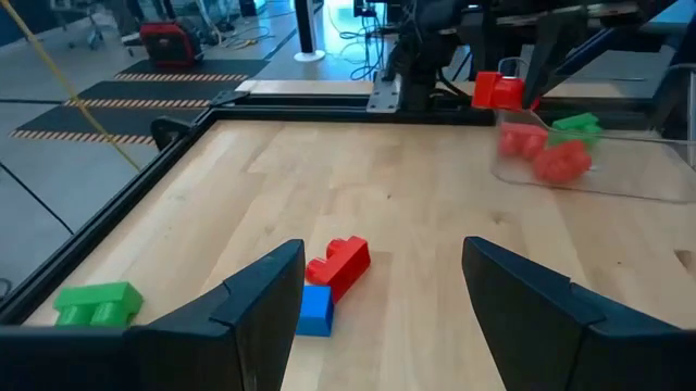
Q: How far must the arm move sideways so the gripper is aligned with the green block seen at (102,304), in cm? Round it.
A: The lateral move that lines the hand up with the green block seen at (102,304) is 24cm left.
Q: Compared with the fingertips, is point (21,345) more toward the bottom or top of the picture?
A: Point (21,345) is nearer the bottom of the picture than the fingertips.
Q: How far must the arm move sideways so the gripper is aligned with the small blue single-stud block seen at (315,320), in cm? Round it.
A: The lateral move that lines the hand up with the small blue single-stud block seen at (315,320) is 4cm left.
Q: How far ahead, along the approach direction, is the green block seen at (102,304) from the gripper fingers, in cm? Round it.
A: The forward offset of the green block seen at (102,304) from the gripper's fingertips along the gripper's axis is 17cm.
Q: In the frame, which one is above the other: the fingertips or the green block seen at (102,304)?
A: The fingertips appear above the green block seen at (102,304) in the frame.
